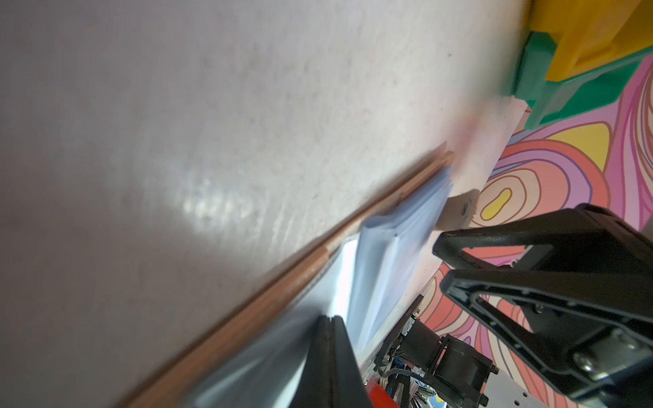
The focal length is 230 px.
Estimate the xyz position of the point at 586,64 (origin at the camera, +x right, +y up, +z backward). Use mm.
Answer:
(158, 78, -139)

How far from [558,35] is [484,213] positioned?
21.85 inches

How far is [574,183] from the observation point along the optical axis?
0.508 meters

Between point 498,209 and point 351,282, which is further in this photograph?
point 498,209

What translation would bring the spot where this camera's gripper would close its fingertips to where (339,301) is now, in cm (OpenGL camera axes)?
(0.5, 1.0, -0.2)

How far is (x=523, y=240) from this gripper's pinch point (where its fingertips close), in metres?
0.126

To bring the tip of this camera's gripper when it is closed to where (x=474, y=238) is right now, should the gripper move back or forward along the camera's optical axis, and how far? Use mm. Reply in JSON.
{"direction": "forward", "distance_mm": 43}

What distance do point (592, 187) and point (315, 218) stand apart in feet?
2.369

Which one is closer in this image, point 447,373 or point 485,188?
point 447,373

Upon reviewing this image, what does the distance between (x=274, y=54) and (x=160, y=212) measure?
0.026m

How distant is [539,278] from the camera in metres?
0.112

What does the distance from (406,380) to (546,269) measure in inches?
32.37

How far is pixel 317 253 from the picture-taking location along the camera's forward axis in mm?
69

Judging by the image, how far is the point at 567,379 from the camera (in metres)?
0.120

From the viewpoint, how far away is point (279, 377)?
8.1 cm

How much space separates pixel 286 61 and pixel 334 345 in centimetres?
7.7

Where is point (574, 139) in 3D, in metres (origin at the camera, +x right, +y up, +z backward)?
(0.553, 0.128, -0.509)

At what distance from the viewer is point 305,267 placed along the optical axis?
66 mm

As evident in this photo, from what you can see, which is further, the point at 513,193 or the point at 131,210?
the point at 513,193

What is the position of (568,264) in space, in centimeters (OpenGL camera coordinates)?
(14.6, -3.6, -13.8)

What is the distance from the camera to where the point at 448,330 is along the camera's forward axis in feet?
2.120

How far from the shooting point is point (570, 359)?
116mm

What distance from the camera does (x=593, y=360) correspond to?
11.0 centimetres

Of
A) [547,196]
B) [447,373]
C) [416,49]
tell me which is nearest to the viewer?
[416,49]

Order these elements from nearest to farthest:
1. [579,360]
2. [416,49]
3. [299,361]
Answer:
[416,49]
[299,361]
[579,360]

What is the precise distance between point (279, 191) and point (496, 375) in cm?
47.7

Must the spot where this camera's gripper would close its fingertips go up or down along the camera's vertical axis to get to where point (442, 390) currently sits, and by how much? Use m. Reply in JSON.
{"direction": "down", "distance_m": 0.236}
